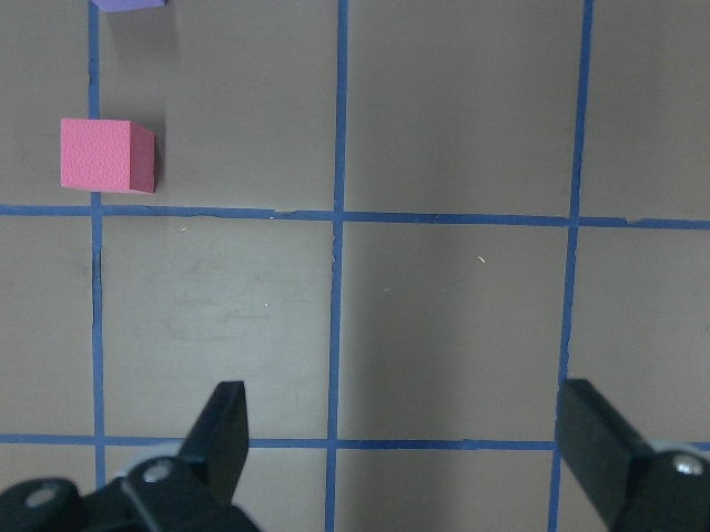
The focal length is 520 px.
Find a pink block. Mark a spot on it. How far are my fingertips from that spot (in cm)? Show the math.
Where the fingertips would meet: at (401, 389), depth ≈ 15.9 cm
Pink block: at (107, 154), depth ≈ 45.0 cm
Forward = object depth − fingertip depth = 45.0 − 15.9 = 29.1 cm
Right of the fingertips ≈ -23.5 cm
Down from the fingertips ≈ -13.4 cm
Total distance = √(forward² + right² + down²) = √(29.1² + (-23.5)² + (-13.4)²) = 39.7 cm
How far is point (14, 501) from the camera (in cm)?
9.1
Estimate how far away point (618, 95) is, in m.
0.519
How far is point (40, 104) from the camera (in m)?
0.502
